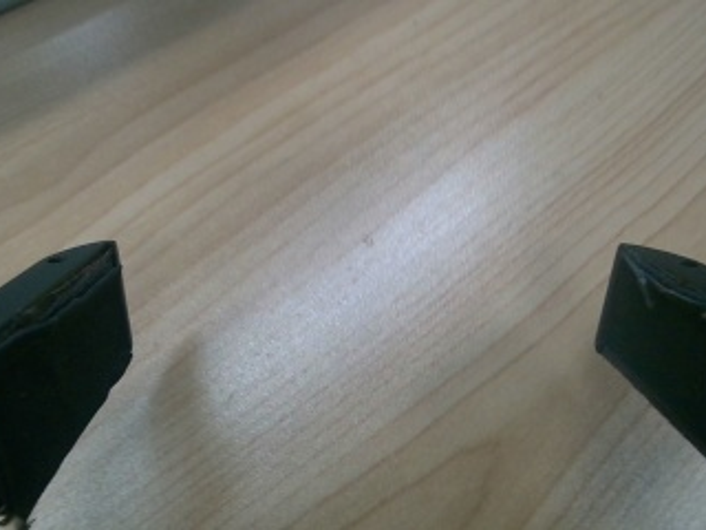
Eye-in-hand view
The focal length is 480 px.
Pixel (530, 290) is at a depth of 118 mm.
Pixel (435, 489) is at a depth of 98 mm.
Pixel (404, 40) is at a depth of 156 mm.
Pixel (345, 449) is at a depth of 101 mm.
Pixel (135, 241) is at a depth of 122 mm.
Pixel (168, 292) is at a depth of 115 mm.
